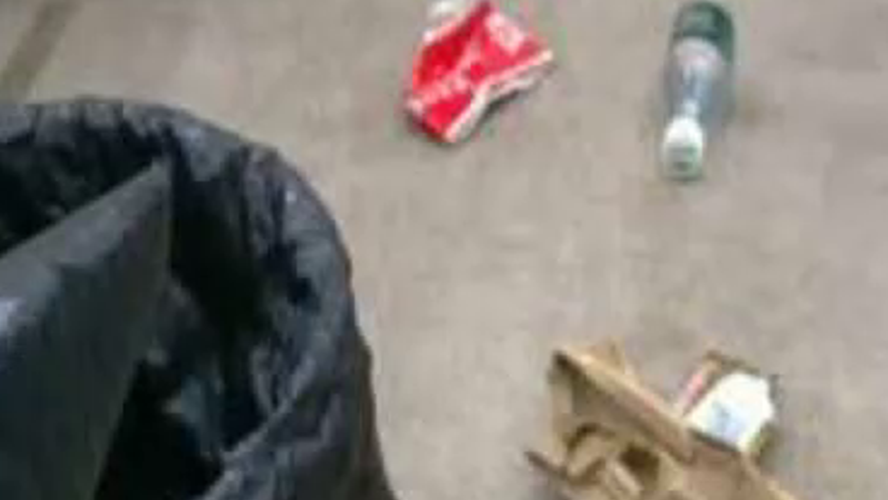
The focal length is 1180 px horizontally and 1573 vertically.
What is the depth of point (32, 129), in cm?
42.2
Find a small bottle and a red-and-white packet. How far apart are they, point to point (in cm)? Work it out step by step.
Small bottle: pixel (700, 61), depth ≈ 99.3 cm
Red-and-white packet: pixel (476, 61), depth ≈ 109.2 cm
Offset in the image plane ≈ 19.3 cm
Depth offset = 109.2 - 99.3 = 9.9 cm
Distance = √(offset in the image plane² + depth offset²) = √(19.3² + 9.9²) = 21.7 cm
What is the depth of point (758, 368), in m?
0.778
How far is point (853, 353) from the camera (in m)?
0.782
